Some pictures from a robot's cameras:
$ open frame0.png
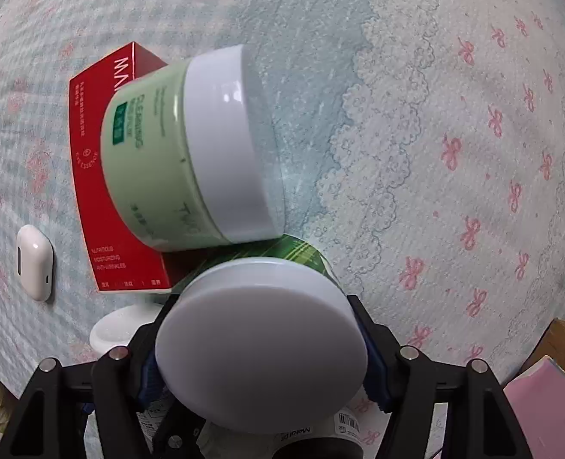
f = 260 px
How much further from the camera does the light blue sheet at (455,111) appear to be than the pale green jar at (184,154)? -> approx. 0.041 m
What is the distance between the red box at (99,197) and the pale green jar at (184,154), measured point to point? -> approx. 0.059 m
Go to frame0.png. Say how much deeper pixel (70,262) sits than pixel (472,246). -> approx. 0.031 m
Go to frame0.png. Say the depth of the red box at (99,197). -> approx. 0.090 m
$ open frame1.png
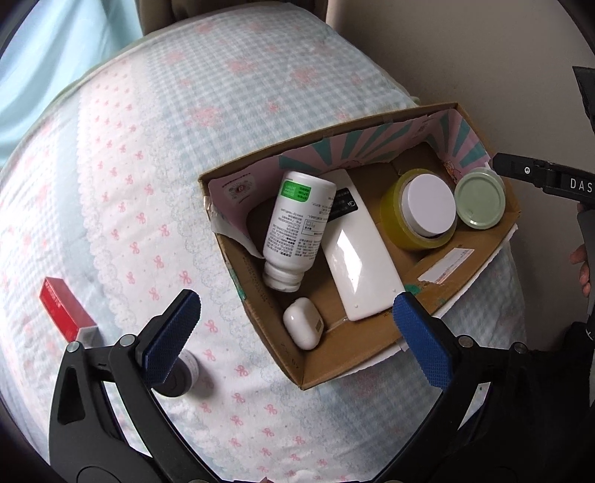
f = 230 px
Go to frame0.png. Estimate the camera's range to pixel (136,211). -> approx. 0.069 m
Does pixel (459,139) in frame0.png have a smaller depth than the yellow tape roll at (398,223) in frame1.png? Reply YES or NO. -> YES
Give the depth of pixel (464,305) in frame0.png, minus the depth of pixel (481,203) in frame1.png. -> -0.090 m
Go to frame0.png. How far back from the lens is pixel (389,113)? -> approx. 0.109 m
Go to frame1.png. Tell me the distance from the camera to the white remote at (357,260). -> approx. 0.211 m
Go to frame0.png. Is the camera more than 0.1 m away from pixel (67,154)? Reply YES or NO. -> YES
